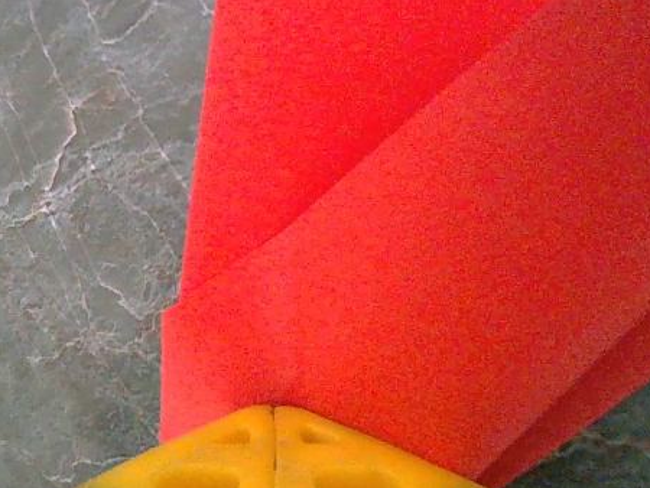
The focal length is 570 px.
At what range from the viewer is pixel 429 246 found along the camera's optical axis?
68 mm

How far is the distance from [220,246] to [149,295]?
0.077ft

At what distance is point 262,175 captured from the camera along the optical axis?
0.267ft

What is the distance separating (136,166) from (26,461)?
93 mm

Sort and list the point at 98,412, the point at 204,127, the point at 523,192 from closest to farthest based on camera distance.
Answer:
the point at 523,192 → the point at 204,127 → the point at 98,412

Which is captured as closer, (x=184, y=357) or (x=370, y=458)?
(x=370, y=458)

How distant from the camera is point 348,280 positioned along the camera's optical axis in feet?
0.25

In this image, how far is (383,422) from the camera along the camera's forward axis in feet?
0.25

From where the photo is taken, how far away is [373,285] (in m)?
0.07

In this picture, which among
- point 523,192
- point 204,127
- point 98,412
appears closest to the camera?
point 523,192

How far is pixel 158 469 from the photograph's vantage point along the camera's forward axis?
6.9cm

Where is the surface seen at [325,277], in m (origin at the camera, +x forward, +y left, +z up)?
(0.077, 0.000, -0.005)

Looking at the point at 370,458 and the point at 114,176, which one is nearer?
the point at 370,458

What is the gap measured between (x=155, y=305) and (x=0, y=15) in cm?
6.6

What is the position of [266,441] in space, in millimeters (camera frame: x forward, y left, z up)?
(78, 8, -27)

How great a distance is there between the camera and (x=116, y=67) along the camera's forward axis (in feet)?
0.31

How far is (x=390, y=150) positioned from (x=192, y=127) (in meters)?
0.04

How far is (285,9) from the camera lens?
74 millimetres

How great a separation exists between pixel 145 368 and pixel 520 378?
0.235 feet

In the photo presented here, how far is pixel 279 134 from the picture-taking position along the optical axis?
0.257ft

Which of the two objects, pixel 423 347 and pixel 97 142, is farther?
pixel 97 142

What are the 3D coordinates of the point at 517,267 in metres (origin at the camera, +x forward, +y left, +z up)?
(0.064, -0.021, -0.003)

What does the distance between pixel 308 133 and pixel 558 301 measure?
37 mm
